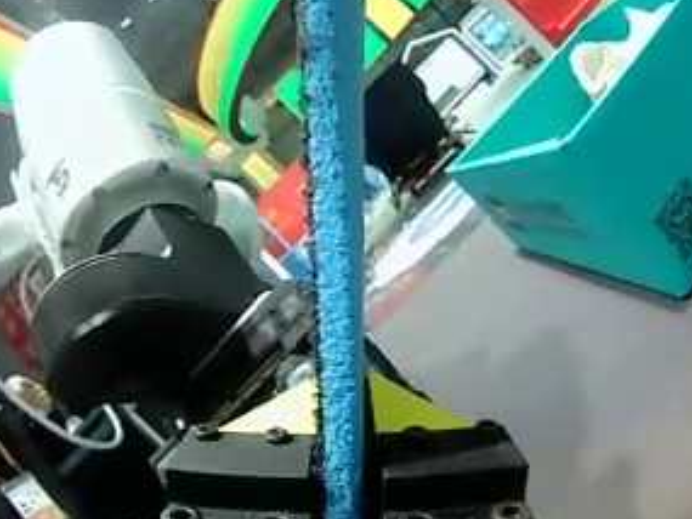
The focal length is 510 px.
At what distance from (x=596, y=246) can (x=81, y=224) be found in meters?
0.35

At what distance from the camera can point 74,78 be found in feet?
0.87

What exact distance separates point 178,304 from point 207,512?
0.12m

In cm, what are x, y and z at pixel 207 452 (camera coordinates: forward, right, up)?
(8.3, -2.4, -3.4)

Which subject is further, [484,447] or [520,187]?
[520,187]

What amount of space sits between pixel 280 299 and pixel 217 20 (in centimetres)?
838.4

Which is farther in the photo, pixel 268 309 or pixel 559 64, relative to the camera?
pixel 559 64

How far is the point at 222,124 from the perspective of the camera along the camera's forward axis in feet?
26.64

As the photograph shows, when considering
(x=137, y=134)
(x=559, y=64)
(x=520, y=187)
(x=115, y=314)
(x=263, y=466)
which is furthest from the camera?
(x=559, y=64)

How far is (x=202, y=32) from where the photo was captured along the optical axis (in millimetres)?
7614

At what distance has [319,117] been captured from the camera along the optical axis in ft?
0.21

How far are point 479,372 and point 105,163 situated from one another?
0.38m

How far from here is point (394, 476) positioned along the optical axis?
7.8 centimetres

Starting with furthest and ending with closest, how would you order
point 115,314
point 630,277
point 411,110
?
point 411,110 → point 630,277 → point 115,314

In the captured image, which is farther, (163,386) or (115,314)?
(163,386)

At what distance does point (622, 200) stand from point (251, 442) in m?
0.28

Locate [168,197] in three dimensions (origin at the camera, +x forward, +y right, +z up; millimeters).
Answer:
(245, -88, 30)

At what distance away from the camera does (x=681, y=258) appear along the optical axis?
0.928ft

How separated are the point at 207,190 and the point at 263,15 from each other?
8112 mm

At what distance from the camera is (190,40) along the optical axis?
7.57 meters

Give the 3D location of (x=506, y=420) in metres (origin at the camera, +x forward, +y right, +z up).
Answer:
(0.377, 0.124, -0.129)

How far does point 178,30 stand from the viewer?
736.6cm

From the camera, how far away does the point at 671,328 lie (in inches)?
11.22
